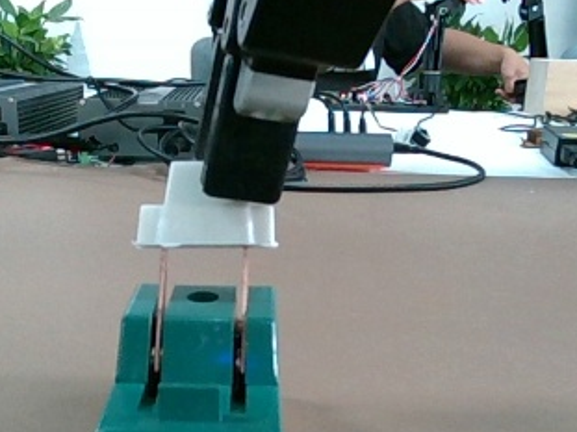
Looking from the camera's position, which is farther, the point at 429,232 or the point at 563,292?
the point at 429,232

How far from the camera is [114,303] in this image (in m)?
0.32

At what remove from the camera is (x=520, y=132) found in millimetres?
1039

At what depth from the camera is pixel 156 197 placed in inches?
20.91

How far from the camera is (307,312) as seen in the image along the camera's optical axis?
12.62 inches

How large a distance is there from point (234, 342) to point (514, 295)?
0.694ft

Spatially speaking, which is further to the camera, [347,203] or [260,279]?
[347,203]

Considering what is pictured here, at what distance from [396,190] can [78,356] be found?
360mm

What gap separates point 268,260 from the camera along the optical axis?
0.39 m

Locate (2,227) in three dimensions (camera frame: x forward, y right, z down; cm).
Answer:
(43.6, -17.8, 0.7)

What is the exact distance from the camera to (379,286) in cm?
35.9

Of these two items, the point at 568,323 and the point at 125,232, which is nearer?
the point at 568,323

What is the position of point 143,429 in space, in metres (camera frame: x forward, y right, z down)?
(0.159, -0.033, 0.048)

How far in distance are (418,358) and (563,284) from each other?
5.20 inches

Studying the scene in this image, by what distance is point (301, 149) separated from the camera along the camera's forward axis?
0.69 m

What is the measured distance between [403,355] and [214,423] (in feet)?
0.44

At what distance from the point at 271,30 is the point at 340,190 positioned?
1.328ft

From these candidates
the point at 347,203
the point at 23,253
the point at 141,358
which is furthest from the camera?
the point at 347,203

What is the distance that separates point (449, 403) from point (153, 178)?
0.39 meters

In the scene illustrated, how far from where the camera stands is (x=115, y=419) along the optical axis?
0.532 feet

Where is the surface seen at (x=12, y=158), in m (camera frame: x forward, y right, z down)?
(0.652, -0.256, -0.053)

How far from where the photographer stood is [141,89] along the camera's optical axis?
2.607 feet

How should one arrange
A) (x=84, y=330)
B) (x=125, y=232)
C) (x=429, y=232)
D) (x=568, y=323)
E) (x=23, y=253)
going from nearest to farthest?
(x=84, y=330) < (x=568, y=323) < (x=23, y=253) < (x=125, y=232) < (x=429, y=232)
